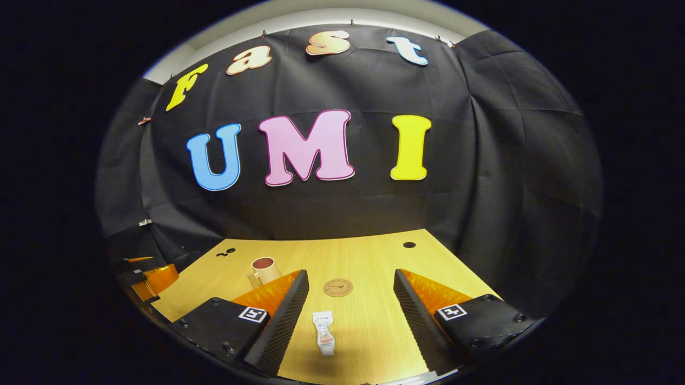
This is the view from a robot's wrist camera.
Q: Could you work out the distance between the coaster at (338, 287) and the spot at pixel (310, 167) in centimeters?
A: Approx. 49.3 centimeters
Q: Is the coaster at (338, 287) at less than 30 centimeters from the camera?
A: No
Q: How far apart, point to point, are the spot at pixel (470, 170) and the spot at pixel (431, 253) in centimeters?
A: Approx. 50.9 centimeters
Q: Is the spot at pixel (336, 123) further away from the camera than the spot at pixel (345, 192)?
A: No
